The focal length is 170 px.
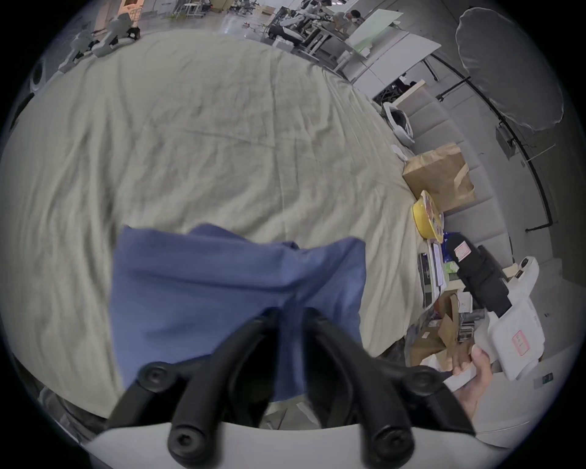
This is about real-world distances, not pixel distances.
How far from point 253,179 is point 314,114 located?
10.92 inches

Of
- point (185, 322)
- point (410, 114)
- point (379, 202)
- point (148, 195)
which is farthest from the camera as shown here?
point (410, 114)

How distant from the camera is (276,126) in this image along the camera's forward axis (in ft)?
0.88

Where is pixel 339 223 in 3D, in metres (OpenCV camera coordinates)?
(0.075, -0.020, 0.272)

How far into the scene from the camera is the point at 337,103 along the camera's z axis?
0.45 m

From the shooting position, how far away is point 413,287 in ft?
1.17

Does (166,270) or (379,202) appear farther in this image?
(379,202)

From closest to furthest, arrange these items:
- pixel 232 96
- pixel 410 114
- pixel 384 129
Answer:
pixel 232 96 < pixel 384 129 < pixel 410 114

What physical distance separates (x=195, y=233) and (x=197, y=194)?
45 mm

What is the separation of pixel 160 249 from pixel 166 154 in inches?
4.88

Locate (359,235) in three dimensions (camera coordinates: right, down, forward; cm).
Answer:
(11.6, 0.0, 28.9)

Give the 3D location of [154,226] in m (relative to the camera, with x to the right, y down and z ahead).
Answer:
(-0.137, -0.009, 0.137)

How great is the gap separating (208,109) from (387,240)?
420 mm

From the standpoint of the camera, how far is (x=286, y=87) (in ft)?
1.12

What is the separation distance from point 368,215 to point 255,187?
230 millimetres

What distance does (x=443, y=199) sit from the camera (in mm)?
474

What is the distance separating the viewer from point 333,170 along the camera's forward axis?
0.31 m

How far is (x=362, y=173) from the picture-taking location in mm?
364

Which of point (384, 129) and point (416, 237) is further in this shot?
point (384, 129)

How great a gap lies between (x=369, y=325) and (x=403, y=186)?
0.48 metres

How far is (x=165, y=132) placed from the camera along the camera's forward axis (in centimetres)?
16.4

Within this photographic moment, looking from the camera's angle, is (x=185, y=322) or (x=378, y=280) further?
(x=378, y=280)

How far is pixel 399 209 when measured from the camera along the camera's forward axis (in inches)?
16.75
